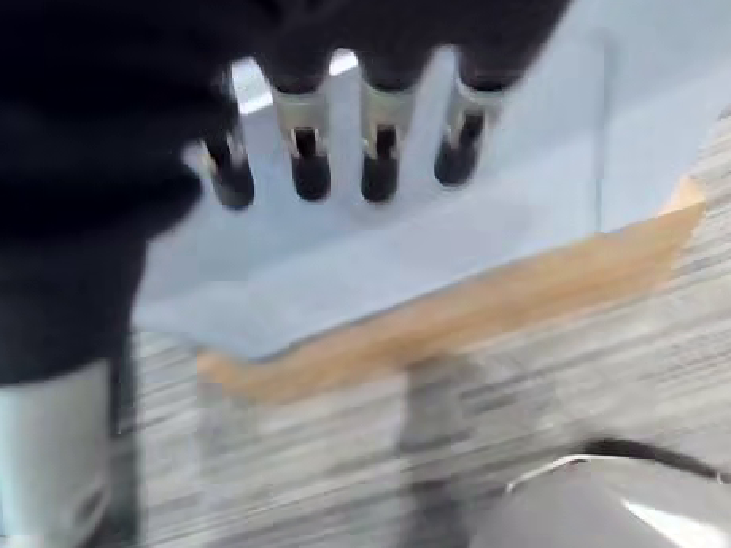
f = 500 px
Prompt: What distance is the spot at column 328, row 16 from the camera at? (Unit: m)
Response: From where the picture was taken, the spot at column 328, row 16 is about 0.083m away.

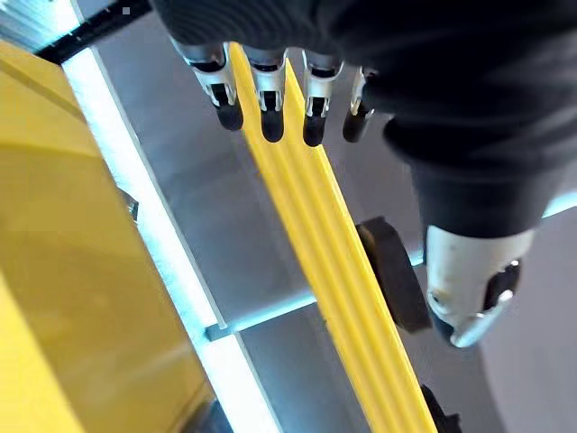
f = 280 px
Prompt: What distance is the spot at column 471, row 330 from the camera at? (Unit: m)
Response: From where the picture was taken, the spot at column 471, row 330 is about 0.194m away.

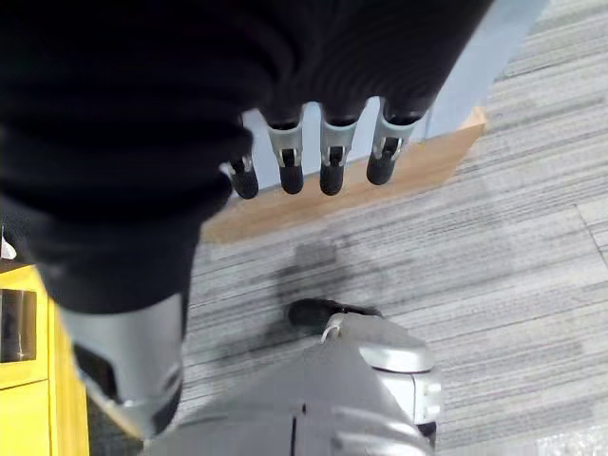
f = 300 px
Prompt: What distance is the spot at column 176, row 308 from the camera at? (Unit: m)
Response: From where the picture was taken, the spot at column 176, row 308 is about 0.069m away.

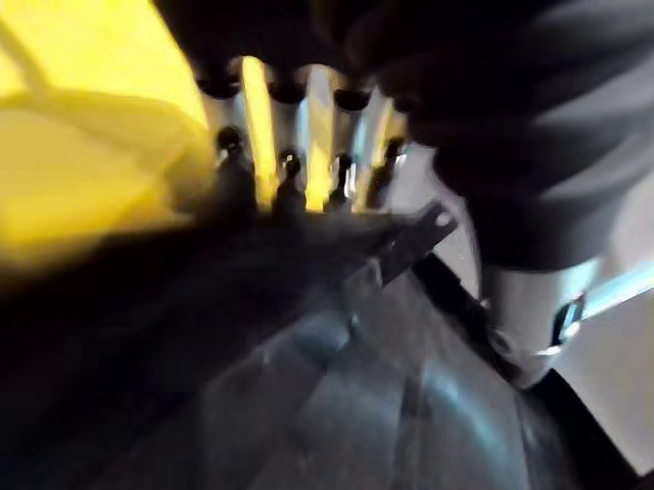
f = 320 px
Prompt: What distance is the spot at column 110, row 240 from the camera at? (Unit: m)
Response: From where the picture was taken, the spot at column 110, row 240 is about 0.096m away.

